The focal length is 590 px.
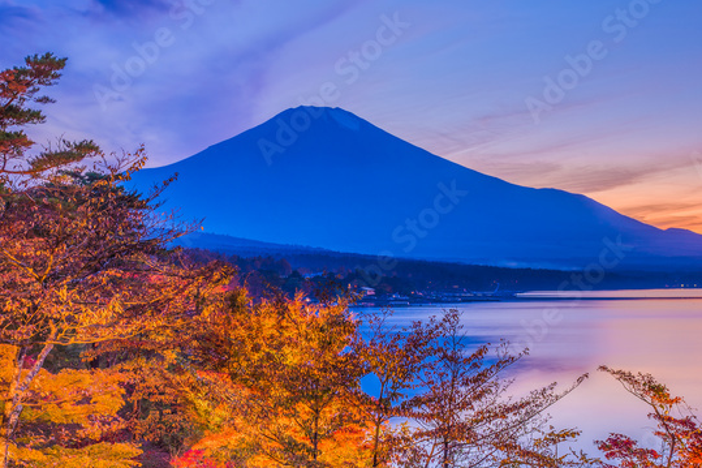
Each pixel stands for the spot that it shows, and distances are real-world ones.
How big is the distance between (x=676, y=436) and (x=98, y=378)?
1165 cm

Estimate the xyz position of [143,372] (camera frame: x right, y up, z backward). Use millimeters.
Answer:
(-7626, -5078, -20502)

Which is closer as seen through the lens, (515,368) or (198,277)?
(198,277)

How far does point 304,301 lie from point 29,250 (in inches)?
497

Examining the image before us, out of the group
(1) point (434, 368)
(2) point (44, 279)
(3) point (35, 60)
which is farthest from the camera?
(3) point (35, 60)

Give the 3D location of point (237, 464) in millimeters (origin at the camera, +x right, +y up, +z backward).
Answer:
(-2902, -5902, -14411)

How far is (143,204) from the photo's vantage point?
13320 millimetres

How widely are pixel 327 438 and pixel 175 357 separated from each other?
12.5 metres

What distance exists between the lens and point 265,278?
204 ft

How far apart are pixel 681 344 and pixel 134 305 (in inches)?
3246

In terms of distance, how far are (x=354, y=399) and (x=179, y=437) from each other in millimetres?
17605

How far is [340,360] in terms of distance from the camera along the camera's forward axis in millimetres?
10513

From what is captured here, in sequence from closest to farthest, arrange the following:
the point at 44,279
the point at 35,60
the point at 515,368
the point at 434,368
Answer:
the point at 44,279, the point at 434,368, the point at 35,60, the point at 515,368

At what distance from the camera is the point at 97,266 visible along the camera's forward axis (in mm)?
9643

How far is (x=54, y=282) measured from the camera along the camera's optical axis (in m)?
9.16

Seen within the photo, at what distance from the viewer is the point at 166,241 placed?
1001 cm

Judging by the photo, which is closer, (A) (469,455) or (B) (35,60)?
(A) (469,455)

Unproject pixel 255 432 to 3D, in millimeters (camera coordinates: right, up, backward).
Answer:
(-1801, -3731, -10718)

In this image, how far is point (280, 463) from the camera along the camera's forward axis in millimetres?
10734

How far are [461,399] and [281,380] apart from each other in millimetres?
3258

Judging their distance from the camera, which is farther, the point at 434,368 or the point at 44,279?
the point at 434,368

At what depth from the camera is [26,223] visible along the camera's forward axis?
997 cm

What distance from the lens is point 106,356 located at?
85.5 ft
